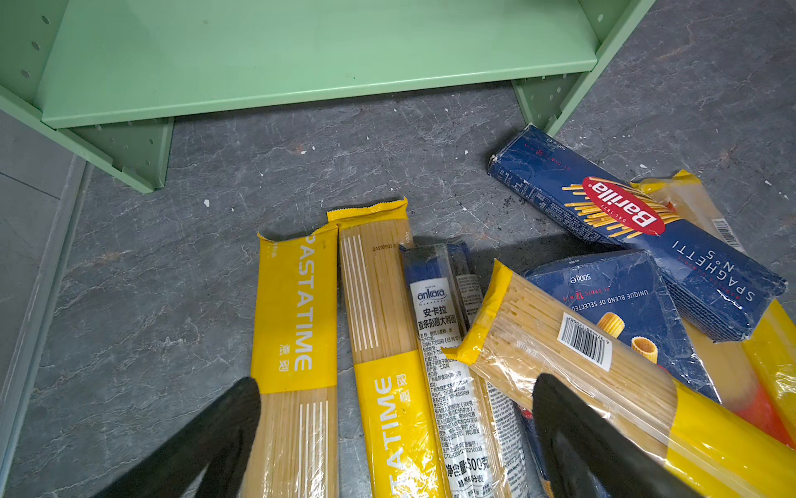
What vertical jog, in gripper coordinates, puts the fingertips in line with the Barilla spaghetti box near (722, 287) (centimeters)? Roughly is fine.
down by 6 cm
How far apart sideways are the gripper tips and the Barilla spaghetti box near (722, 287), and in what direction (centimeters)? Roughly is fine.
right by 29 cm
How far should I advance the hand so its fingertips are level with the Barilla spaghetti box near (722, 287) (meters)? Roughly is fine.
0.14 m
